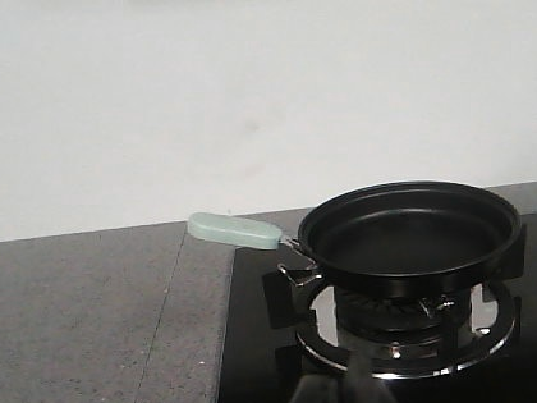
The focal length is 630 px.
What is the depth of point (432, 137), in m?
0.729
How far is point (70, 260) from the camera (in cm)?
67.2
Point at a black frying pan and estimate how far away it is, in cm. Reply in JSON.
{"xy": [417, 239], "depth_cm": 51.2}
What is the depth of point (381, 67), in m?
0.682
